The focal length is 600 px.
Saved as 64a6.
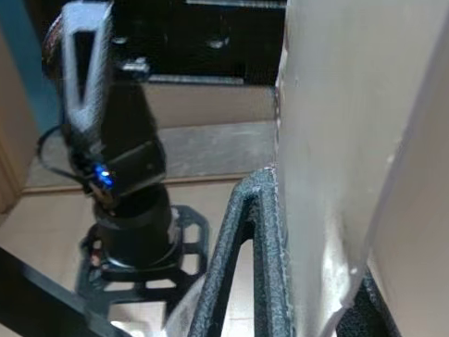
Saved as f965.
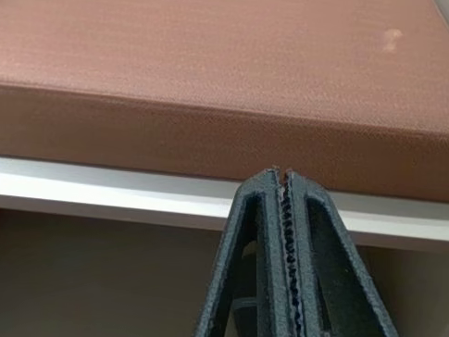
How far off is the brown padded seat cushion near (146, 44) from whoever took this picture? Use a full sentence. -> In camera coordinates, the brown padded seat cushion near (146, 44) has a depth of 63.8 centimeters.
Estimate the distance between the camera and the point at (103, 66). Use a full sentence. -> The scene depth at the point at (103, 66) is 59.4 centimeters.
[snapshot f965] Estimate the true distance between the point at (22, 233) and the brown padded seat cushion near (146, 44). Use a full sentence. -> The 3D distance between the point at (22, 233) and the brown padded seat cushion near (146, 44) comes to 49.9 centimeters.
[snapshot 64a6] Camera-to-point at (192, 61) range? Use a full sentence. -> The estimated depth of the point at (192, 61) from the camera is 26.2 centimeters.
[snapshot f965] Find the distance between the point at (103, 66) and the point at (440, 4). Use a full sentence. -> From the point at (103, 66) to the point at (440, 4) it is 49.8 centimeters.
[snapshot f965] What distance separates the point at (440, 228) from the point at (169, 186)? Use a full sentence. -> The actual distance between the point at (440, 228) and the point at (169, 186) is close to 27.5 centimeters.
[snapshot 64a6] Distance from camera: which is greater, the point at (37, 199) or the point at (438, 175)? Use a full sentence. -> Between the point at (438, 175) and the point at (37, 199), the one that lies farther from the camera is the point at (37, 199).
